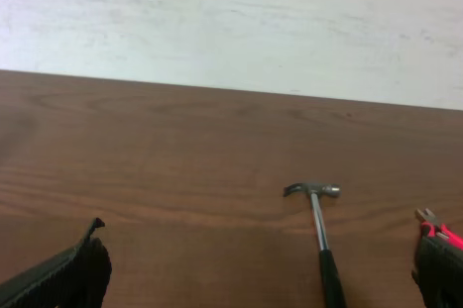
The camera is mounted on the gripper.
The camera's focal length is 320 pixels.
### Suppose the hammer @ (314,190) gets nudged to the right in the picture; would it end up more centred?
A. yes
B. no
B

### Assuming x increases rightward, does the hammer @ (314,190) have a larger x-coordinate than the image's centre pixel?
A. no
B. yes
B

